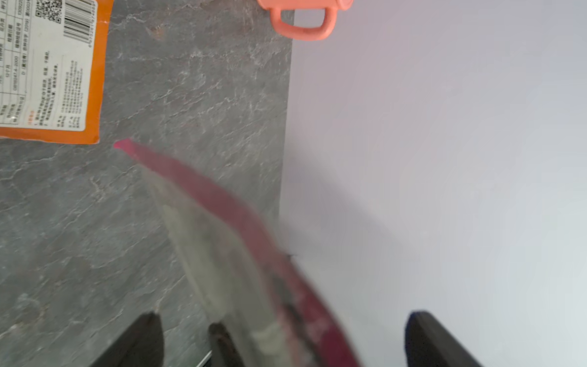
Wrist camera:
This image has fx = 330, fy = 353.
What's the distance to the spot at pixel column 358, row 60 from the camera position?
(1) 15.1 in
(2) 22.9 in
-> 2
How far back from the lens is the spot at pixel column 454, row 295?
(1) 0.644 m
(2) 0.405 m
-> 1
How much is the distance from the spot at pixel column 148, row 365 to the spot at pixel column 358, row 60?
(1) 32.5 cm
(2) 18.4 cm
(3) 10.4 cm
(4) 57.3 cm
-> 4
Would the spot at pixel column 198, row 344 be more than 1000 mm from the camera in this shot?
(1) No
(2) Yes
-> 1
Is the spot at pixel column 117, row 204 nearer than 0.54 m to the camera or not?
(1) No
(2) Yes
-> 2
